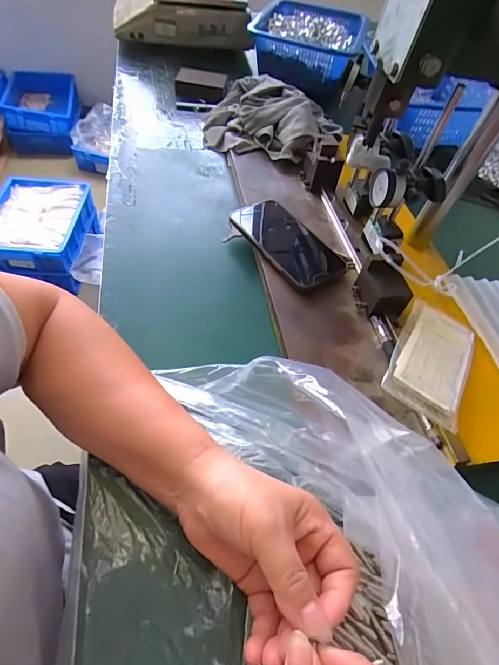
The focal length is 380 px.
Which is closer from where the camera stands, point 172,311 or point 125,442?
point 125,442

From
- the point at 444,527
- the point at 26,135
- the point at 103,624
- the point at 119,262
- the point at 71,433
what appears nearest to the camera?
the point at 103,624

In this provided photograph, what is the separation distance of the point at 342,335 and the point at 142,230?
30.4cm

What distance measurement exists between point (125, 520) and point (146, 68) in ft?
3.203

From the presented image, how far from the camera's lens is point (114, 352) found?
0.312m

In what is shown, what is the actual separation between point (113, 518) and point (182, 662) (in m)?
0.103

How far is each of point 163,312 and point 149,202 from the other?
187 millimetres

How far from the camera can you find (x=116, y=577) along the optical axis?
10.30 inches

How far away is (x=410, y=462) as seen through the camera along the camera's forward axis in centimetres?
28.7

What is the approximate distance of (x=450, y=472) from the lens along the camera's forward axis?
0.274 meters

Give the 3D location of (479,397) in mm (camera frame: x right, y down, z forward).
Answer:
(230, 64, 376)

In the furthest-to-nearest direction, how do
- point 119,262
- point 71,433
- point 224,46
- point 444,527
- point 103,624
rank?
point 224,46 → point 119,262 → point 71,433 → point 444,527 → point 103,624

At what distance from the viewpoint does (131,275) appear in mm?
473

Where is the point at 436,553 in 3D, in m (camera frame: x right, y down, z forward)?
(0.136, 0.161, 0.275)

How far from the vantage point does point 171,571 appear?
0.271 metres

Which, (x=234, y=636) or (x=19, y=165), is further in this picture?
(x=19, y=165)

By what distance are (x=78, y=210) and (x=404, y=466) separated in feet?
4.754

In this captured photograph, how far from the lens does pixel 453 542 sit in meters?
0.270

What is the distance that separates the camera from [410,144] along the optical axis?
0.491 meters

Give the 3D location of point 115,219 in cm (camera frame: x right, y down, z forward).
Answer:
(-18.6, -15.6, 52.1)

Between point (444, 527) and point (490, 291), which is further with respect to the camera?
point (490, 291)

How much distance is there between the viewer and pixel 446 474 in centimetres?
27.5

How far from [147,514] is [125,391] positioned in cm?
9.9
